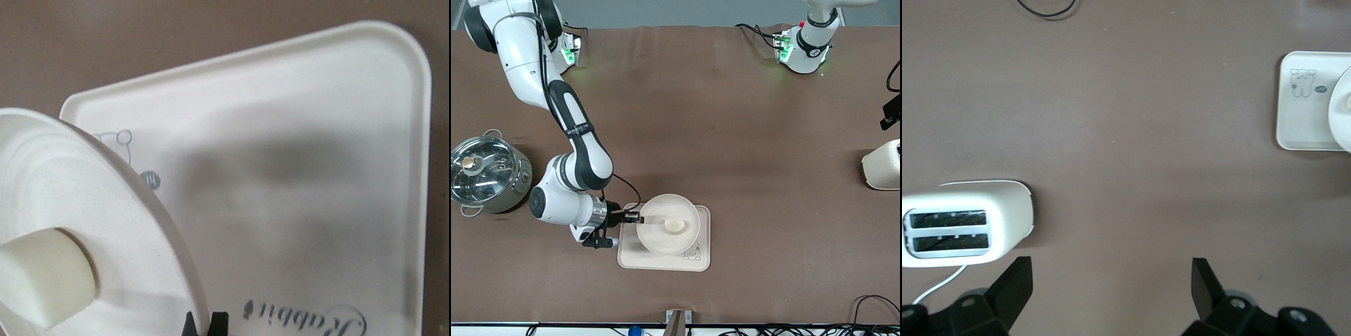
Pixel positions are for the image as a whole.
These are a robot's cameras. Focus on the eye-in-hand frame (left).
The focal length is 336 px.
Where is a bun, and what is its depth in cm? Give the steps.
Pixel: (38, 277)
Endpoints: (21, 236), (62, 320)
Size in the image = sqrt((62 - 21)**2 + (320 - 236)**2) = 93 px
True size ~ 5.1 cm
Distance from the camera = focal length * true size / size in the image = 336 * 5.1 / 93 = 18.4 cm
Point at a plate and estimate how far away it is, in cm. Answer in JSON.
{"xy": [114, 208], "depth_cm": 16.7}
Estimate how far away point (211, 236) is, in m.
0.25
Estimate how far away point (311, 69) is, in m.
0.19
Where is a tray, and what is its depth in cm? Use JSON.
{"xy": [313, 172], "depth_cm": 20.1}
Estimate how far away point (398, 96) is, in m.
0.17
